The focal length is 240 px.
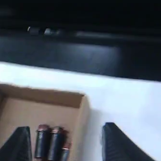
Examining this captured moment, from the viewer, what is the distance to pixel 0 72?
0.331 m

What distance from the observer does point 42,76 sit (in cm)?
32.0

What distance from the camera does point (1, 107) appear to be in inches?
12.43

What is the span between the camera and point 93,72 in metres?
0.324

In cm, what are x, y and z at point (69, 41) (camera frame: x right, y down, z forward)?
(-1.6, -5.7, 34.8)

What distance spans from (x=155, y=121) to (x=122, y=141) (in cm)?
19.9

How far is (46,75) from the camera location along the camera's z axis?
0.320 metres

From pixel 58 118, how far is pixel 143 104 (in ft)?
0.345

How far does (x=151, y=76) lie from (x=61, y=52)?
128mm

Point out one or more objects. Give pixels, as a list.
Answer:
- cardboard box (37,96)

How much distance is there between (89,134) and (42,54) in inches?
5.38

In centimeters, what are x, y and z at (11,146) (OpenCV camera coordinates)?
(-2.7, 2.6, 9.3)

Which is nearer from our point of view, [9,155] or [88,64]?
[9,155]

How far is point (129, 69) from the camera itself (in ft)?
1.043

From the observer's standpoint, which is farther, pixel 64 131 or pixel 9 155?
pixel 64 131

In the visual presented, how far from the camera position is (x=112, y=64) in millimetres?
324

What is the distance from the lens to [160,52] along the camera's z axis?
321 millimetres

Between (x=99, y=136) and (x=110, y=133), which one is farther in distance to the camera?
(x=99, y=136)
